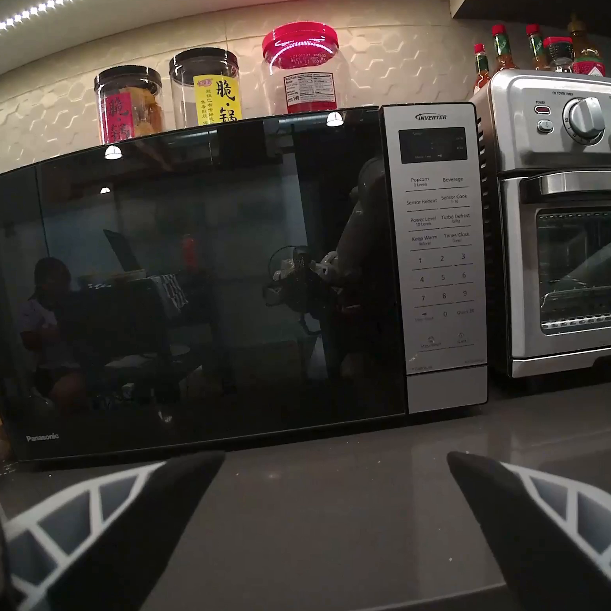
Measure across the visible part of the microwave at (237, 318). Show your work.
Physical size ≈ 28.6 cm
Endpoints: (210, 125), (254, 436)
Size in the image = sqrt((254 - 210)^2 + (436 - 125)^2) = 314 px
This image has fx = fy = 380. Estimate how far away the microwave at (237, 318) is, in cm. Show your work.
Distance from the camera = focal length * physical size / size in the image = 380 * 28.6 / 314 = 34.6 cm
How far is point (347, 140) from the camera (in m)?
0.316
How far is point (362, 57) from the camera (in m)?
0.637
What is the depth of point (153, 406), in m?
0.363
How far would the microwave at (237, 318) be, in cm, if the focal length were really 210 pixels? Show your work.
Distance from the camera = focal length * physical size / size in the image = 210 * 28.6 / 314 = 19.1 cm
